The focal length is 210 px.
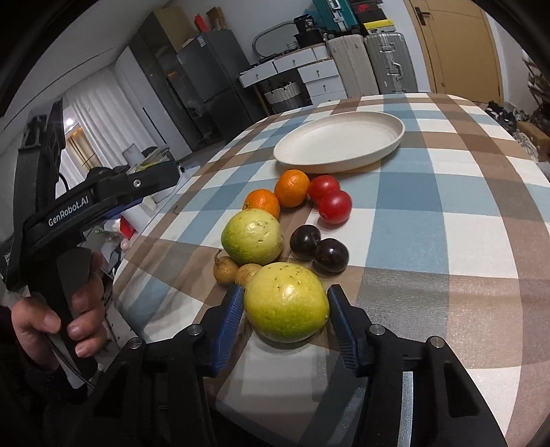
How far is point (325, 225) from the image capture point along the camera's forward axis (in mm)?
194

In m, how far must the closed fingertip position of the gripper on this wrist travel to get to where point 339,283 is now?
0.04

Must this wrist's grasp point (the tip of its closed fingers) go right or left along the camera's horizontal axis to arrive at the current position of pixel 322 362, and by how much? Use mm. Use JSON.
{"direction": "right", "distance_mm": 22}

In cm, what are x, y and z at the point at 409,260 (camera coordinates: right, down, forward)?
(9.2, 1.6, 13.6)

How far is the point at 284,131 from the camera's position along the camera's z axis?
0.45m

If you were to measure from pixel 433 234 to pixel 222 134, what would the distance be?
8.880 feet

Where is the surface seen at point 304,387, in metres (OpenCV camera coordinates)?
(0.012, 0.091, 0.106)

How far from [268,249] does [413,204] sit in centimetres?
13.7

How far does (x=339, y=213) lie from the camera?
17.1cm

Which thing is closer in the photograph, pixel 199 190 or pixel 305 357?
pixel 305 357

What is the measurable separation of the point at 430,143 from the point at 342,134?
0.473ft

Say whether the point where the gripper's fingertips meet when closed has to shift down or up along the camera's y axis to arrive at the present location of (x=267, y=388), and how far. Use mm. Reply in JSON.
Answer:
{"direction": "down", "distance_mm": 61}

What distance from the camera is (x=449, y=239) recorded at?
0.426 ft

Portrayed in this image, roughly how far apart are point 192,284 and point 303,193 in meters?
0.15

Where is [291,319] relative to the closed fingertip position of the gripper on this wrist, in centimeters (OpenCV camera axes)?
(0.2, 0.4, -2.9)

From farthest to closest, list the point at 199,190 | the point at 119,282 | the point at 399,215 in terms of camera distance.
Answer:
the point at 199,190 → the point at 119,282 → the point at 399,215

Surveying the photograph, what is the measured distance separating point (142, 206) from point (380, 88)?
1.87 meters

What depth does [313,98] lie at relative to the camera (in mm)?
1641

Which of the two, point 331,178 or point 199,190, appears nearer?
point 331,178

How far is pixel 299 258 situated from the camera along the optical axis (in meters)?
0.17

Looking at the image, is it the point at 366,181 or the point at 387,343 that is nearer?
the point at 387,343

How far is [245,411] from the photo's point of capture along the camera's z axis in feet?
0.34

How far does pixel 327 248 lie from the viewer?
14.6 cm

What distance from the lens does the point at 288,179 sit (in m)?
0.21

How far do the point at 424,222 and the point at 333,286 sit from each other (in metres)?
0.10

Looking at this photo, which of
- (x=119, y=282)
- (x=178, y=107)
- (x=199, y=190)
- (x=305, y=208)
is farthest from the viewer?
(x=178, y=107)

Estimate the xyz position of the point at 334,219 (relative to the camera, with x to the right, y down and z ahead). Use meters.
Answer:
(0.042, -0.016, 0.174)
